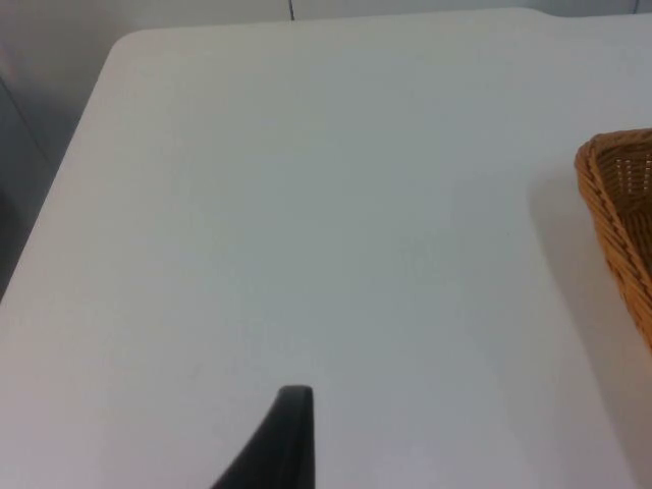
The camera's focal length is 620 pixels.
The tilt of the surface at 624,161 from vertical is 16 degrees.
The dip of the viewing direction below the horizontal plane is 49 degrees.
